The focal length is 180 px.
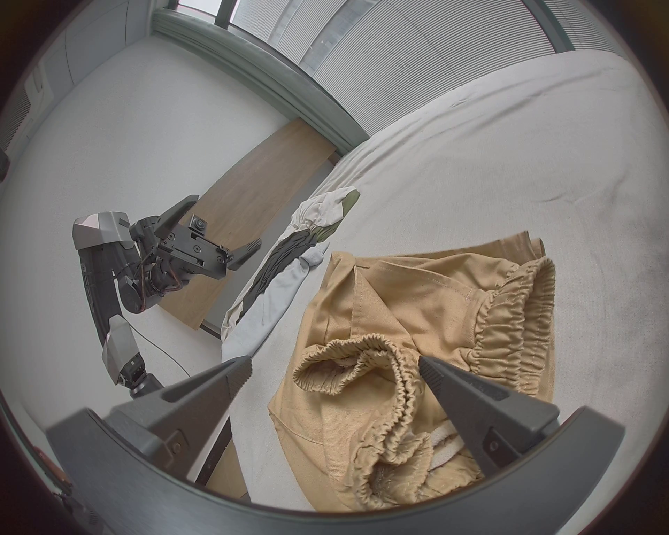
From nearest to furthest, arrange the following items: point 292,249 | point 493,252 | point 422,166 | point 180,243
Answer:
point 493,252 < point 180,243 < point 422,166 < point 292,249

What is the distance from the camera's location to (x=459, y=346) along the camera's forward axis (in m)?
0.10

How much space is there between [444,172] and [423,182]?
40 mm

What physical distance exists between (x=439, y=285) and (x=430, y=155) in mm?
309

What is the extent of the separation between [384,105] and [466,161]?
3.590 ft

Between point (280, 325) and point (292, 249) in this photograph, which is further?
point (292, 249)

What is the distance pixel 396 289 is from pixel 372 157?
0.64 metres

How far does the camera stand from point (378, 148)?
25.55 inches

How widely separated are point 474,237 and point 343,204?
36.1 centimetres

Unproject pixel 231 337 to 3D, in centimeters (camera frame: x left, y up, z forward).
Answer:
(27.3, -18.4, 42.3)

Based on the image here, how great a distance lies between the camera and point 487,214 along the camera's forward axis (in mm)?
148

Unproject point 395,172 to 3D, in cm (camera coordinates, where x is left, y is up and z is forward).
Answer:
(-14.2, 21.8, 37.3)

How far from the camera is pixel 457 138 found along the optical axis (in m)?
0.26

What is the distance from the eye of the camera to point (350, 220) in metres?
0.41

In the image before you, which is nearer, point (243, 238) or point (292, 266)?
point (292, 266)

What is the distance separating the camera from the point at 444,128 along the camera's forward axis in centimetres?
32.1

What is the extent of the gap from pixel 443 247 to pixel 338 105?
1.41 meters

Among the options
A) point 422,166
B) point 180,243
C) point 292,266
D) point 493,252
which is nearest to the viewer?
point 493,252

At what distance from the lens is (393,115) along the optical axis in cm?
90.4

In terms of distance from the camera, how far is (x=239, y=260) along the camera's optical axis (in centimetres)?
24.0

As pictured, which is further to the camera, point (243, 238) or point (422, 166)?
point (243, 238)

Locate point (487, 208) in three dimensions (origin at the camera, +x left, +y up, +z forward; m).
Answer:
(-0.163, 0.063, 0.150)

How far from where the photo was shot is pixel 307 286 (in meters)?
0.37
